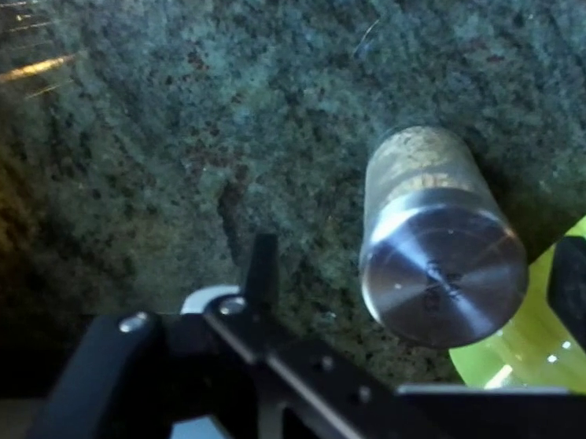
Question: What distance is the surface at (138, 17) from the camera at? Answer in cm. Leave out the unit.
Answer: 23.5

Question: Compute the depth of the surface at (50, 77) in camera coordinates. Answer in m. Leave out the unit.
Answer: 0.251

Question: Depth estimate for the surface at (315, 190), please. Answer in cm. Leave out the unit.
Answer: 25.3

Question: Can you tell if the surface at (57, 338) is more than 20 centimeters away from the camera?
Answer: Yep

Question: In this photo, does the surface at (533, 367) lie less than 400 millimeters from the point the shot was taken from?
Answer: Yep

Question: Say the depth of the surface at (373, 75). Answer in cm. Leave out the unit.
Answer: 23.0

